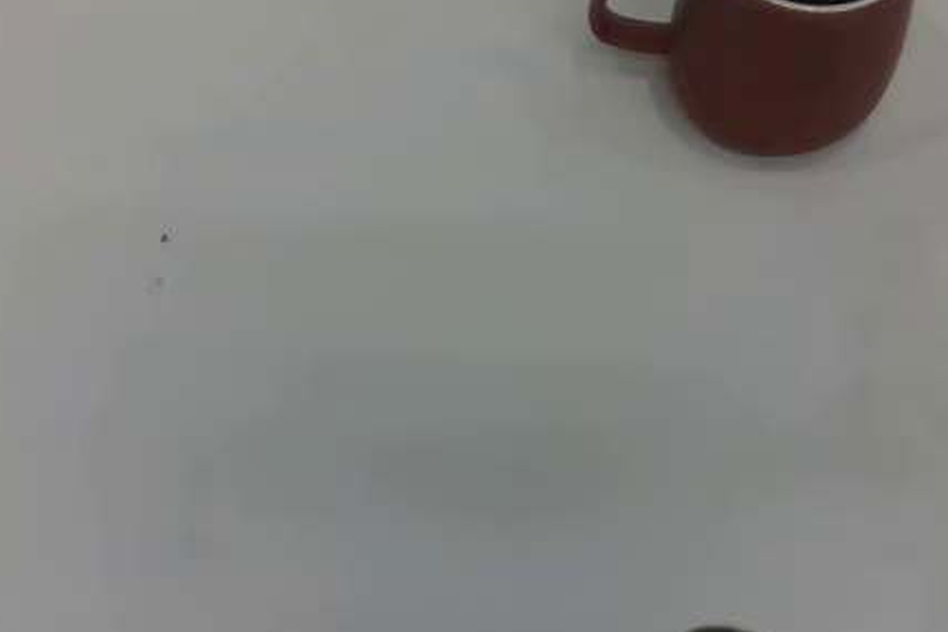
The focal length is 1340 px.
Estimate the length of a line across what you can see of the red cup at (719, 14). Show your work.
Actual size ≈ 13.8 cm
Opposite edges: (588, 14), (911, 14)
Apparent size = 911 − 588 = 323 px
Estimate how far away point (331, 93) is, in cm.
58.8
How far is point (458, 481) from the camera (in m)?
0.507
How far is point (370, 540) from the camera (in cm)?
49.8
